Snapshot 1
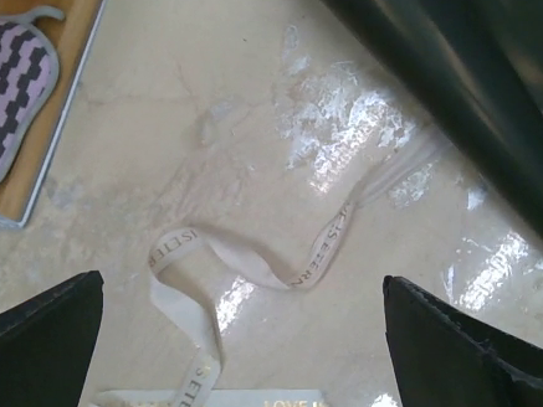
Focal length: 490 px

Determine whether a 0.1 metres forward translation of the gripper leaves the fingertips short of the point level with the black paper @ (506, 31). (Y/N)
Y.

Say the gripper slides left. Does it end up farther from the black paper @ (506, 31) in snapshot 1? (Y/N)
Y.

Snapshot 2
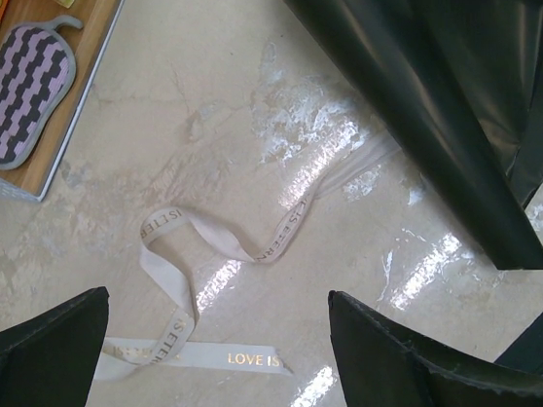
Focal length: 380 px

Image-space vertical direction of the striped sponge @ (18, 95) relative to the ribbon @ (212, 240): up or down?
Up.

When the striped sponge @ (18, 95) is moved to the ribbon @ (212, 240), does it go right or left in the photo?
Right.

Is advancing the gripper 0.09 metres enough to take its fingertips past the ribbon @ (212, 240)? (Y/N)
N.

